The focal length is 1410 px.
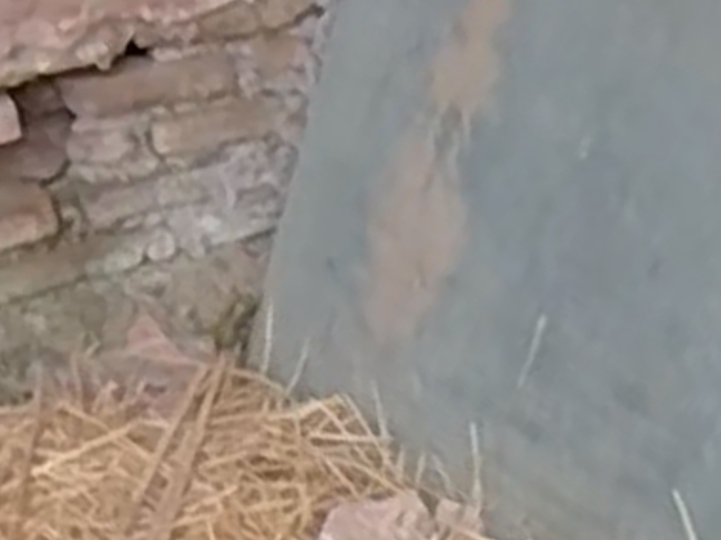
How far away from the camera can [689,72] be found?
1.193m

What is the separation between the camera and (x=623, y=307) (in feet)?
4.045

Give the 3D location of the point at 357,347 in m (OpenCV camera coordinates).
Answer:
(-0.004, 0.084, 1.543)

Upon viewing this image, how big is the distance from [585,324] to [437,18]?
362 mm

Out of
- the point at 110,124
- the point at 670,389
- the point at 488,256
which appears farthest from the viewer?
the point at 110,124

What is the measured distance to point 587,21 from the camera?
1.281m

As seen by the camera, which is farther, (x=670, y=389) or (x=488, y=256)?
(x=488, y=256)

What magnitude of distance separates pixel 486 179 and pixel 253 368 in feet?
1.273

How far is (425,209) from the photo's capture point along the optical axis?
1434 millimetres

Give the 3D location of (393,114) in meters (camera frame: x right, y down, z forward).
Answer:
(0.034, -0.162, 1.463)

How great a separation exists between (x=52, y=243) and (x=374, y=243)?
14.81 inches

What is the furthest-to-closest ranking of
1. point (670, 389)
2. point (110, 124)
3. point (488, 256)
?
1. point (110, 124)
2. point (488, 256)
3. point (670, 389)

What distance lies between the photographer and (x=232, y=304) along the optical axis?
1711mm

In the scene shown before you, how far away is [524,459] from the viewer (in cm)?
132.0

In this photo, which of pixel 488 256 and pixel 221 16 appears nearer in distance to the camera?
pixel 488 256

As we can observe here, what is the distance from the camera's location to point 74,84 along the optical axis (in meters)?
1.552

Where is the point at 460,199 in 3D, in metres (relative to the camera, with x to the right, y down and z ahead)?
(0.096, -0.069, 1.375)

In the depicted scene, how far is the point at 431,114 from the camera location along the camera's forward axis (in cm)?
142.1

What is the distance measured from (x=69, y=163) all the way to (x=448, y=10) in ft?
1.619

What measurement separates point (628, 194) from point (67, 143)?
673 mm

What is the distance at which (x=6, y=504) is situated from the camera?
1396 millimetres

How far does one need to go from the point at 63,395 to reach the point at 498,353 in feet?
1.657

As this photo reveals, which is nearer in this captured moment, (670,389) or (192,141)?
(670,389)
